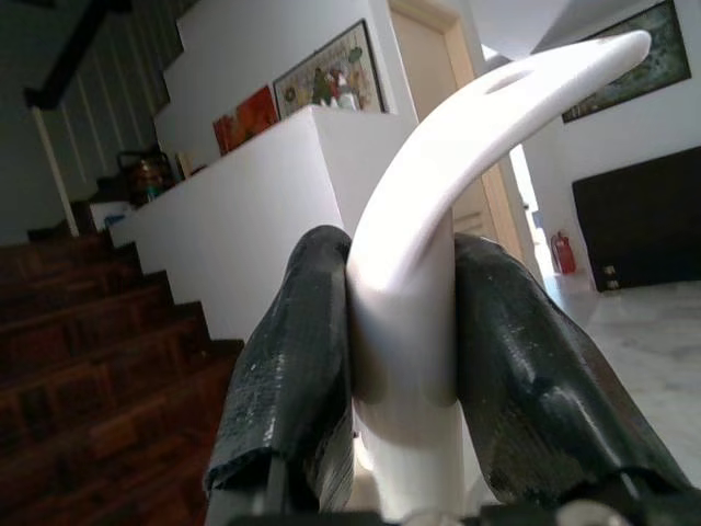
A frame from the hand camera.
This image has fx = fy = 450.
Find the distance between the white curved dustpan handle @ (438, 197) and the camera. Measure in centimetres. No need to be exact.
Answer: Around 6 cm
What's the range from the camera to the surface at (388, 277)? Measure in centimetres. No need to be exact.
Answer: Around 7 cm
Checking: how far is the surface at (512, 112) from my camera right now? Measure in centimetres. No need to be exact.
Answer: Around 6 cm
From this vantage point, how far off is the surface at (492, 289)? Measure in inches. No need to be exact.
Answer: Around 3 in
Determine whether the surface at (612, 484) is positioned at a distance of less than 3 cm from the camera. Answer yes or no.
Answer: No
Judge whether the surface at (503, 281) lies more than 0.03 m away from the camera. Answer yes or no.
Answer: Yes
